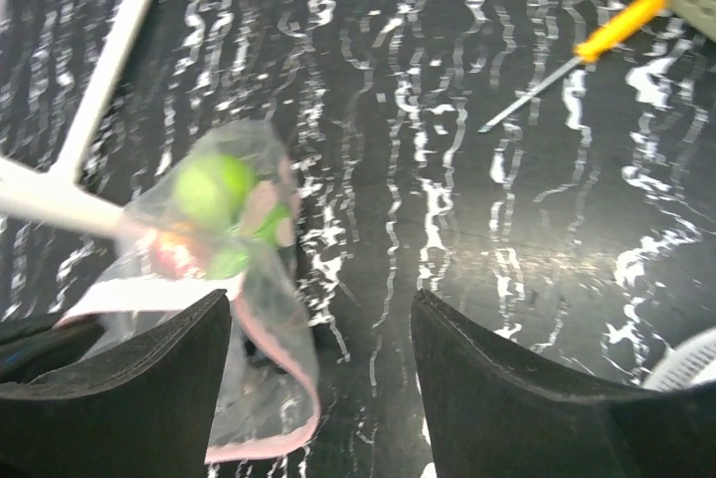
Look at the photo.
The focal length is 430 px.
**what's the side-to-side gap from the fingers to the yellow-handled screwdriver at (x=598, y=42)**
0.229 m right

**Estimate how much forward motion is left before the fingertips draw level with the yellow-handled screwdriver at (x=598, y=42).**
approximately 0.265 m

